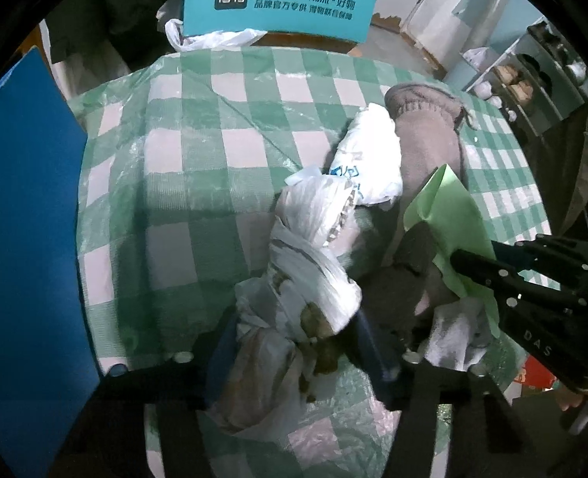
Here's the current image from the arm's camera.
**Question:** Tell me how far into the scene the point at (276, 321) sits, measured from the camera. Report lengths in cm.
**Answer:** Looks like 10.1 cm.

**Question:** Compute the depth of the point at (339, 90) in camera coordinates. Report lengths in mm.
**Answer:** The point at (339, 90) sits about 200 mm away.

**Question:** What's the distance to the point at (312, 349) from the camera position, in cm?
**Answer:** It's about 9.8 cm away.

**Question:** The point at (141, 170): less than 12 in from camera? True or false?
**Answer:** True.

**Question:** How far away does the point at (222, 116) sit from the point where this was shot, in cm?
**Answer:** About 15.7 cm.

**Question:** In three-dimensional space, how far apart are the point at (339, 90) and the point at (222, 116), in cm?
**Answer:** Approximately 12.1 cm.

